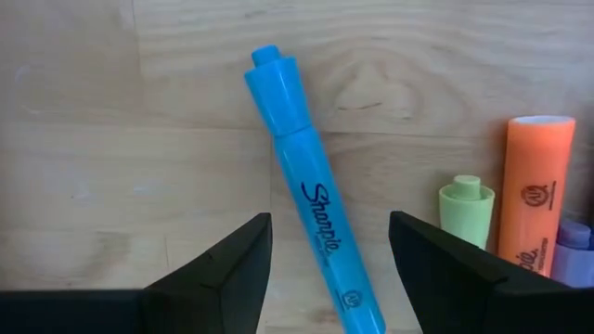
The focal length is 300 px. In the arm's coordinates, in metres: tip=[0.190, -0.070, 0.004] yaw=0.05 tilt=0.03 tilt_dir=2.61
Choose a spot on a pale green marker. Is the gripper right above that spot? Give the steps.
Pale green marker: at (467, 198)
Spot straight below the gripper: (327, 222)
Error right in the image ≈ 0.049 m
Error up in the image ≈ 0.010 m
Image right, in the arm's axes = (cos(yaw), sin(yaw)) = (cos(0.05), sin(0.05)) = (0.999, 0.050)
Image up, in the arm's axes = (-sin(yaw), cos(yaw)) = (-0.050, 0.999)
Move = error right × image right + error up × image up = 0.049 × (0.999, 0.050) + 0.010 × (-0.050, 0.999) = (0.048, 0.012) m
New position = tip + move = (0.190, -0.070) + (0.048, 0.012) = (0.238, -0.058) m
Distance to move = √(0.048² + 0.012²) = 0.049 m
Lined up (within 0.02 m)? 0.049 ≥ 0.02, so no
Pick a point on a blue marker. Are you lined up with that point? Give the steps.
Blue marker: at (273, 79)
Spot straight below the gripper: (327, 222)
Error right in the image ≈ -0.018 m
Error up in the image ≈ 0.050 m
Image right, in the arm's axes = (cos(yaw), sin(yaw)) = (cos(0.05), sin(0.05)) = (0.999, 0.050)
Image up, in the arm's axes = (-sin(yaw), cos(yaw)) = (-0.050, 0.999)
Move = error right × image right + error up × image up = -0.018 × (0.999, 0.050) + 0.050 × (-0.050, 0.999) = (-0.020, 0.049) m
New position = tip + move = (0.190, -0.070) + (-0.020, 0.049) = (0.170, -0.021) m
Distance to move = √((-0.020)² + 0.049²) = 0.053 m
Lined up (within 0.02 m)? 0.053 ≥ 0.02, so no
